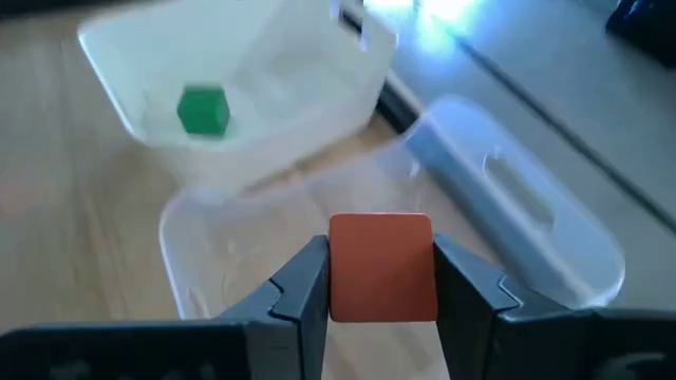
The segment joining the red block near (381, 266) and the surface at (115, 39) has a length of 27.5 cm.
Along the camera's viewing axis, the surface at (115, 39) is 25.3 cm out.
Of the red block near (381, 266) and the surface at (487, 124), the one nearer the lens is the red block near (381, 266).
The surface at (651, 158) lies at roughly 162.0 cm from the camera.
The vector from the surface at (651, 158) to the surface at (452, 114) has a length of 196.6 cm.
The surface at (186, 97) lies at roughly 27.6 cm from the camera.
